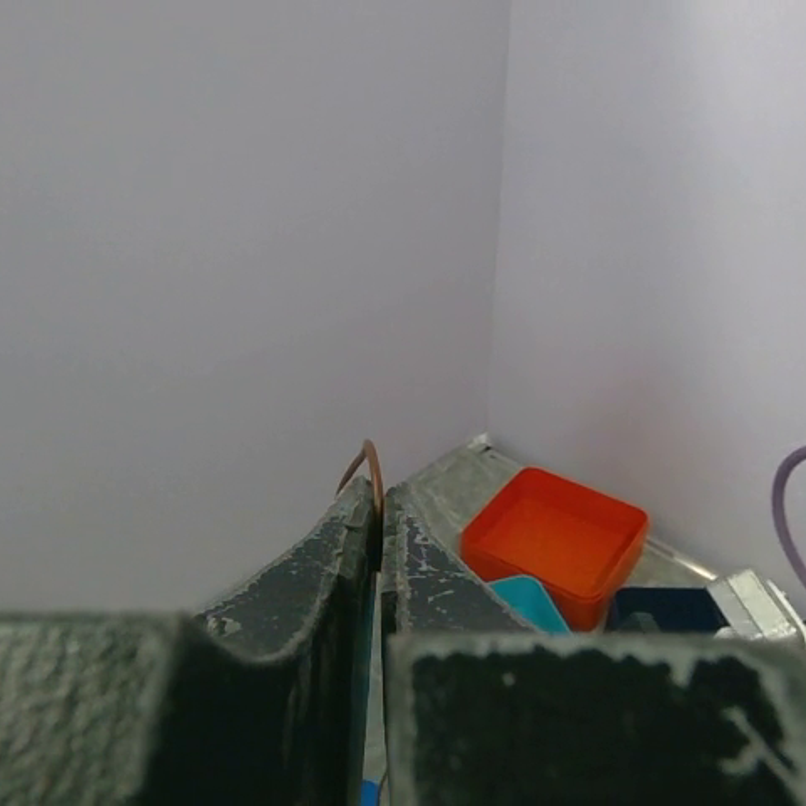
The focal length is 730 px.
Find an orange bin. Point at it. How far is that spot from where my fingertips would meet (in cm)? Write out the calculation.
Where the fingertips would meet: pixel (383, 492), depth ≈ 14.9 cm
Orange bin: pixel (554, 533), depth ≈ 97.3 cm
Forward = object depth - fingertip depth = 97.3 - 14.9 = 82.4 cm
Right of the fingertips ≈ 19.6 cm
Down from the fingertips ≈ 15.1 cm
Total distance = sqrt(forward^2 + right^2 + down^2) = sqrt(82.4^2 + 19.6^2 + 15.1^2) = 86.0 cm
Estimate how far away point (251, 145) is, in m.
0.695
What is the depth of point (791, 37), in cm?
66.1
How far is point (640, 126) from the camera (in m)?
0.799
